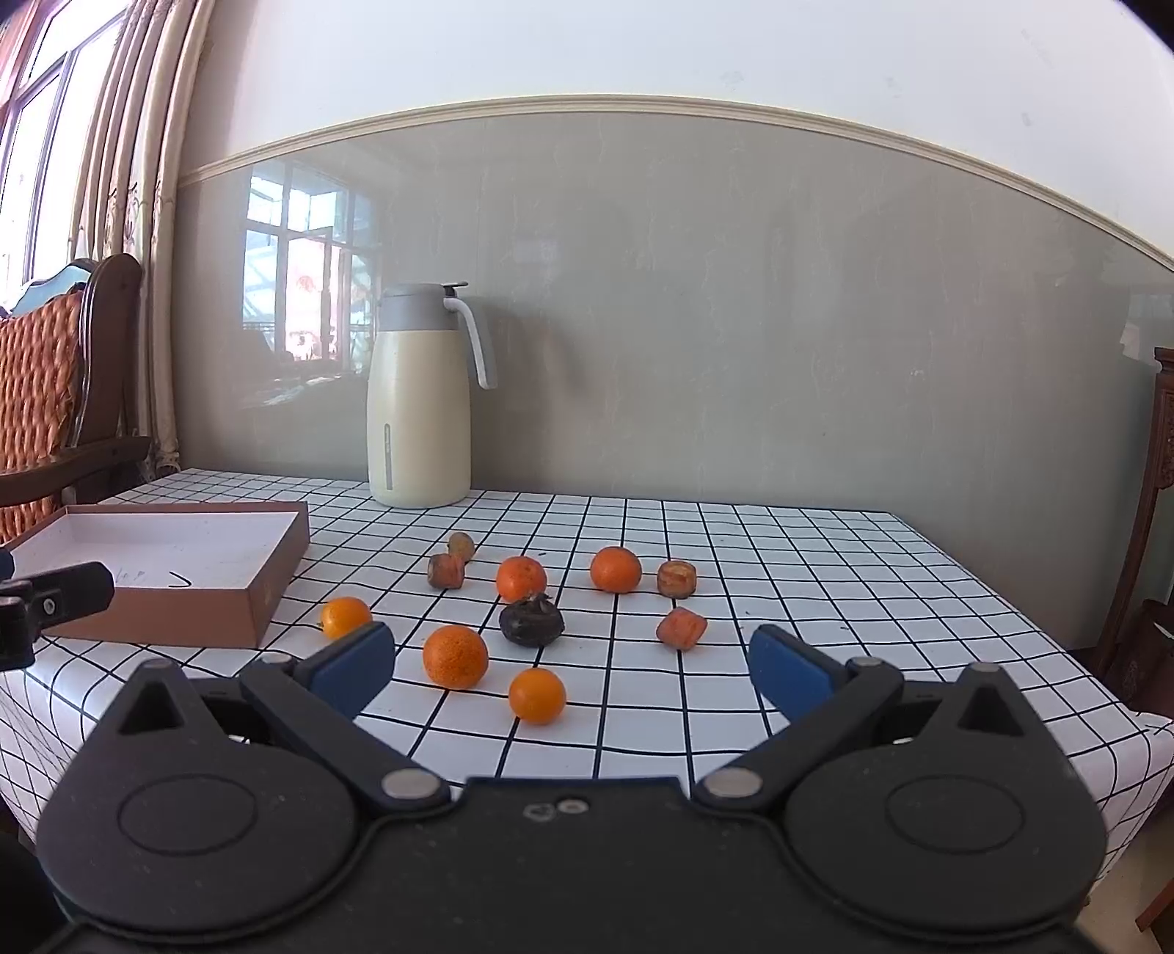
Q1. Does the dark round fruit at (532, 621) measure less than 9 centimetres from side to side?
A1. Yes

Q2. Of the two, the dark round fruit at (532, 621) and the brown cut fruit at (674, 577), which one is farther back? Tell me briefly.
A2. Farther: the brown cut fruit

